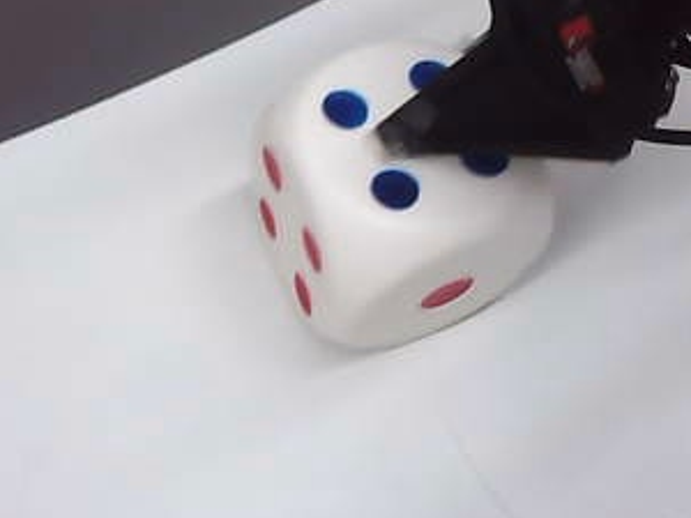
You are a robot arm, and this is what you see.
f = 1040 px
- In terms of depth, which comes first from the camera: the surface at (44, 21) or the dice @ (392, 224)?
- The dice @ (392, 224).
- In terms of depth, which comes first from the camera: the surface at (572, 65) or the surface at (130, 67)?
- The surface at (572, 65).
- In terms of depth, which comes first from the camera: the surface at (411, 72) or the surface at (632, 222)?
- The surface at (411, 72).
